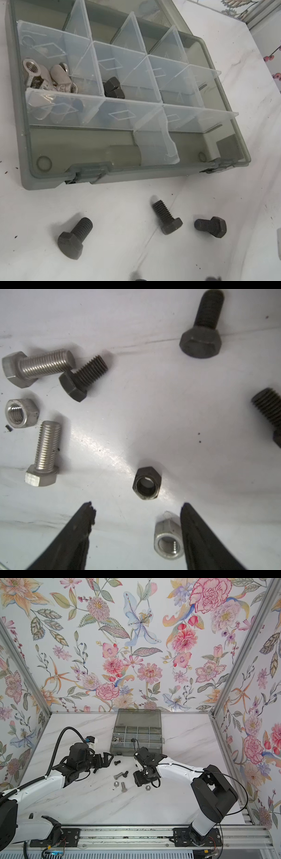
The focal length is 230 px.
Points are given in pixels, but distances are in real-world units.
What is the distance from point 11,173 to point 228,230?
293 mm

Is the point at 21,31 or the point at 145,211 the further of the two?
the point at 145,211

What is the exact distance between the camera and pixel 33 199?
193 millimetres

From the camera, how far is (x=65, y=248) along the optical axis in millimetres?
184

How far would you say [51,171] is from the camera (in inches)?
8.34

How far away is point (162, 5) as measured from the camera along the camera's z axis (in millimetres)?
458

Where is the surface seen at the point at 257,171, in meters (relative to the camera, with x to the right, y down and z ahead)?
(0.196, 0.053, 0.452)

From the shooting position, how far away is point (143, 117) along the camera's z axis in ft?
0.897

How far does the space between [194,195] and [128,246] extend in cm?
12.7

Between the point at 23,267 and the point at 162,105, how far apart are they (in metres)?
0.199

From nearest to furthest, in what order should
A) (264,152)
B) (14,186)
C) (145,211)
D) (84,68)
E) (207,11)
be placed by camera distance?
(14,186) < (84,68) < (145,211) < (264,152) < (207,11)

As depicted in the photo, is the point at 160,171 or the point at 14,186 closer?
the point at 14,186

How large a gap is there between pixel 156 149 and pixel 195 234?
11.7 cm

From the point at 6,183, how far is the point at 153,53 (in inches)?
11.34

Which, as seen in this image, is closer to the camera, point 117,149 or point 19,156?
point 19,156

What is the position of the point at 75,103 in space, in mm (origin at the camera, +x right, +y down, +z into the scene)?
(-60, -32, 205)

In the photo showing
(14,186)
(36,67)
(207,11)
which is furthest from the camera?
(207,11)

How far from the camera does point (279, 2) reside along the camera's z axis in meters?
0.725

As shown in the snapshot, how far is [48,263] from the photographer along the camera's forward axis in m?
0.180

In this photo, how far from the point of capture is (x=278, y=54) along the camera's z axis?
2.432ft

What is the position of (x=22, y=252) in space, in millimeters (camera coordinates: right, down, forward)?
(-98, 87, 170)

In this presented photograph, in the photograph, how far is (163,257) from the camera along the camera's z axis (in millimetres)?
257

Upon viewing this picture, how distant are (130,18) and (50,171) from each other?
20.7 centimetres
